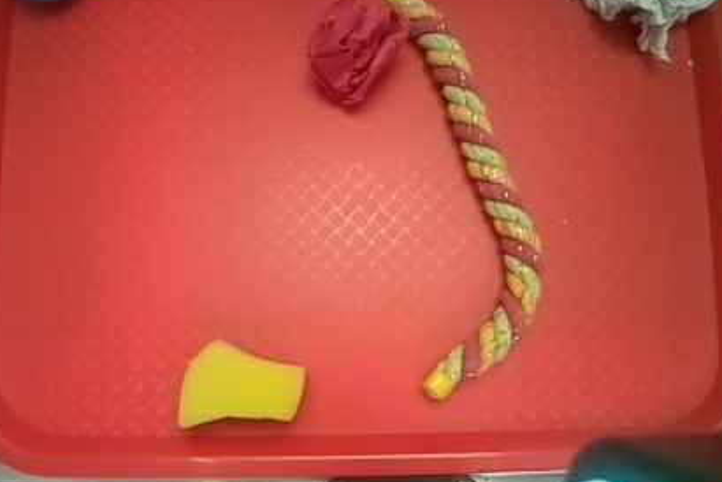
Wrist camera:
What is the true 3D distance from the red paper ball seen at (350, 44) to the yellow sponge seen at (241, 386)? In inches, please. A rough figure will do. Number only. 7
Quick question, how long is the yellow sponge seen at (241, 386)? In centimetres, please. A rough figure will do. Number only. 6
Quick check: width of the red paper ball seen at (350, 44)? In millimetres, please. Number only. 40
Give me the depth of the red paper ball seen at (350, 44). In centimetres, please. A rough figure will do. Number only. 29
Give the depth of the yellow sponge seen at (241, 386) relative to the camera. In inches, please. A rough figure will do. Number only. 11
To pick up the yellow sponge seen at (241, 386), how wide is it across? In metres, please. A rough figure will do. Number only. 0.03
